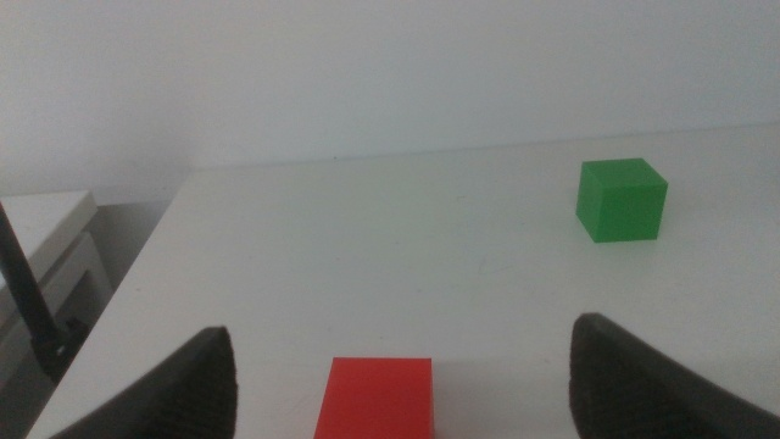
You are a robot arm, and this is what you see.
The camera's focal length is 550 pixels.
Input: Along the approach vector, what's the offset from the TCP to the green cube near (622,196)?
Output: Approx. 12.1 in.
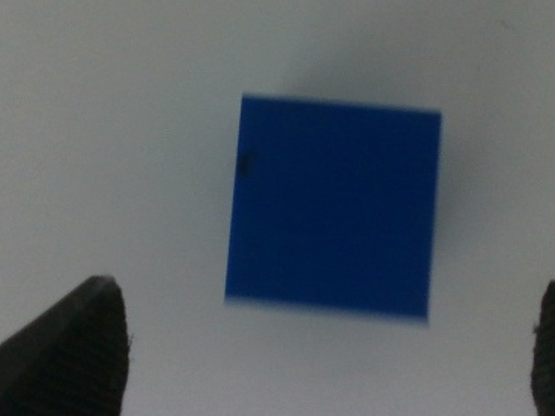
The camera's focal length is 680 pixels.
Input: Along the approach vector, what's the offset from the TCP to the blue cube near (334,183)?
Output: Approx. 2.1 in.
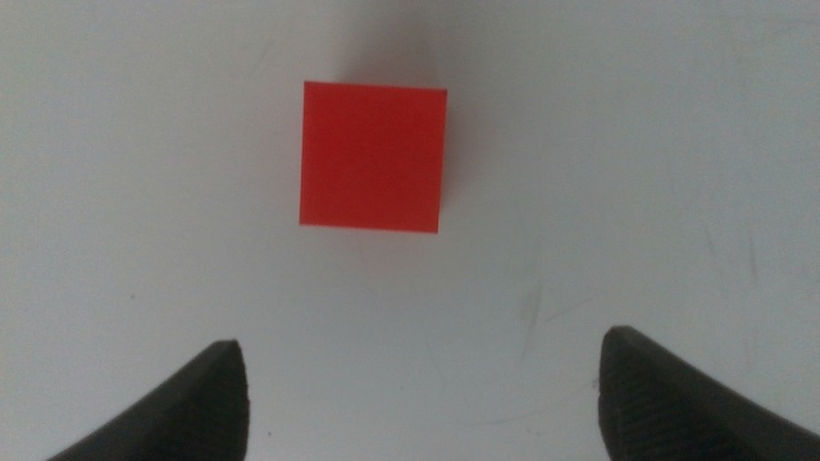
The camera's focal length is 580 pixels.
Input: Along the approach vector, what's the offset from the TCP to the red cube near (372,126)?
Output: Approx. 3.7 in.
